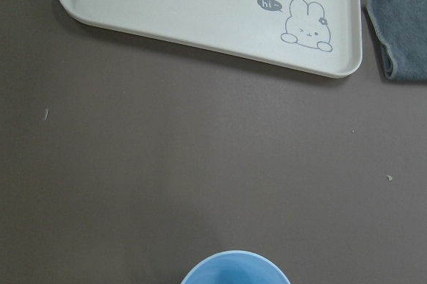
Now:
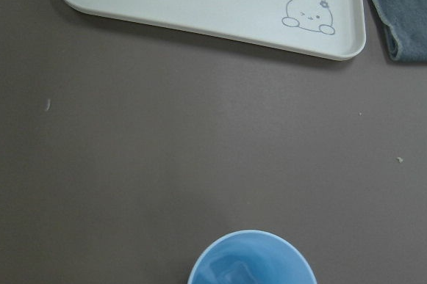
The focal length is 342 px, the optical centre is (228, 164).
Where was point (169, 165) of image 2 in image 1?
[163, 177]
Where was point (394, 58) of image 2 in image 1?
[389, 76]
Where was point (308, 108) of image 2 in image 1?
[302, 124]
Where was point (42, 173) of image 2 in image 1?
[38, 182]
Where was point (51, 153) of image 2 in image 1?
[47, 161]
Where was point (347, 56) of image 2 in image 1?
[343, 74]
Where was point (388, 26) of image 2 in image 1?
[385, 45]
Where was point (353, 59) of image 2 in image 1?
[349, 77]
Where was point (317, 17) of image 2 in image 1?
[316, 34]
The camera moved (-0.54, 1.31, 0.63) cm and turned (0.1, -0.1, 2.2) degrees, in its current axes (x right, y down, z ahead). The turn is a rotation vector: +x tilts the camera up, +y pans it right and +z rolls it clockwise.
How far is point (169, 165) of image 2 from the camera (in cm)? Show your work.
Same point in image 1: (163, 177)
Lens distortion: small
Corrected for the turn = (163, 177) rotated by (-0.1, 0.1, -2.2) degrees = (164, 180)
Disparity in y = 180 - 165 = 15 px
Pixels from centre = 180 - 164 = 16 px
Depth = (focal length × move down - pixels from centre × move ahead) / disparity = (342 × 1.31 - 16 × 0.63) / 15 = (448.02 - 10.08) / 15 = 437.94 / 15 = 29.2 cm
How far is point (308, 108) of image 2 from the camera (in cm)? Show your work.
Same point in image 1: (302, 124)
Lens distortion: small
Corrected for the turn = (302, 124) rotated by (-0.1, 0.1, -2.2) degrees = (301, 122)
Disparity in y = 122 - 108 = 14 px
Pixels from centre = 122 - 164 = -42 px
Depth = (focal length × move down - pixels from centre × move ahead) / disparity = (342 × 1.31 - (-42) × 0.63) / 14 = (448.02 - (-26.46)) / 14 = 474.48 / 14 = 33.9 cm
